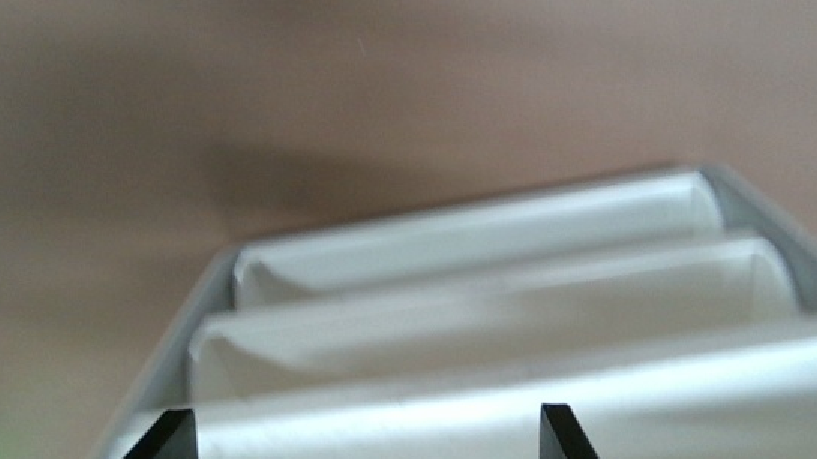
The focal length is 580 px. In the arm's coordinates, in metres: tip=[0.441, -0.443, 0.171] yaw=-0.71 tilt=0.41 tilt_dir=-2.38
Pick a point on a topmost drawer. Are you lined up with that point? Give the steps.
Topmost drawer: at (523, 440)
Going straight down, the gripper lands at: (399, 158)
Gap right in the picture ≈ 0.048 m
Gap up in the picture ≈ -0.031 m
Picture right, in the arm's axes = (cos(yaw), sin(yaw)) = (cos(-0.71), sin(-0.71)) = (0.758, -0.652)
Picture up, in the arm's axes = (-sin(yaw), cos(yaw)) = (0.652, 0.758)
Move = gap right · picture right + gap up · picture up = 0.048 · (0.758, -0.652) + (-0.031) · (0.652, 0.758) = (0.016, -0.055) m
Goal = tip + move = (0.441, -0.443) + (0.016, -0.055) = (0.457, -0.498) m
Distance to move = √(0.016² + (-0.055)²) = 0.057 m
Lined up (within 0.02 m)? 0.057 ≥ 0.02, so no
